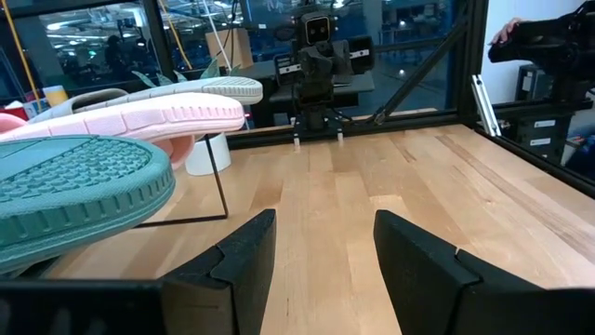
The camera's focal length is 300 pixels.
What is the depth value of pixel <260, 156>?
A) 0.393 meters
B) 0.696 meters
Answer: B
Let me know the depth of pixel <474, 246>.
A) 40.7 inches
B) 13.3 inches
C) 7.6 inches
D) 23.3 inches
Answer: B
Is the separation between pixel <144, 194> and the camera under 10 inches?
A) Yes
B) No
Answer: A
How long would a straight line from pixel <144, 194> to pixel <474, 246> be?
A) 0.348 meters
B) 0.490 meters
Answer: A
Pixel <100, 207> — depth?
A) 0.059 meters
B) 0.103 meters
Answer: B
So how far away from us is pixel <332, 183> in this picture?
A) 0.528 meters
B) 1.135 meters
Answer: A
